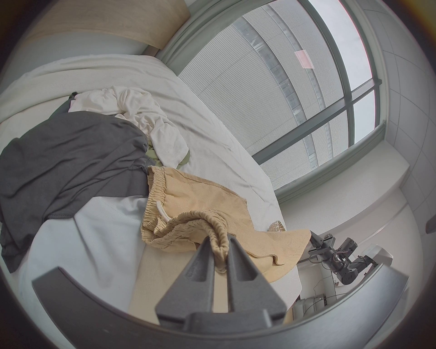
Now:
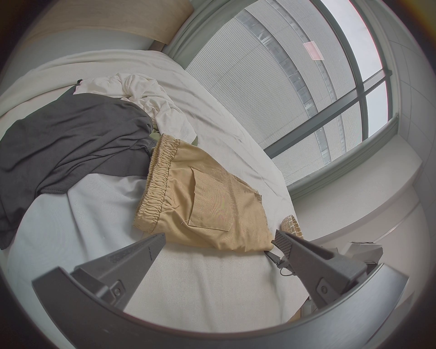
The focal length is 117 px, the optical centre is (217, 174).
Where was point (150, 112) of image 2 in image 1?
[145, 128]
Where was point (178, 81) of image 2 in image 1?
[170, 89]
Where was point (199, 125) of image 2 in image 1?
[191, 137]
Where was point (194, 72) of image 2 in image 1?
[186, 79]
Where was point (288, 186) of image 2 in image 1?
[276, 190]
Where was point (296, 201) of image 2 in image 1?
[283, 205]
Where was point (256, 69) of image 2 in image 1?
[248, 78]
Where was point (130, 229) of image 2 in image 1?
[133, 244]
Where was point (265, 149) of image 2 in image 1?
[254, 155]
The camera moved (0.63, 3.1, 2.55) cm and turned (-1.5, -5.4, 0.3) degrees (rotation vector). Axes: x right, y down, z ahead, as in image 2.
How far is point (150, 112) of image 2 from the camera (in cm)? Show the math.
Same point in image 1: (145, 128)
Lens distortion: too large to triangulate
Depth: about 24.3 cm
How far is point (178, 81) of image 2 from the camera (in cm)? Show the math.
Same point in image 1: (170, 89)
Lens distortion: too large to triangulate
Depth: about 53.0 cm
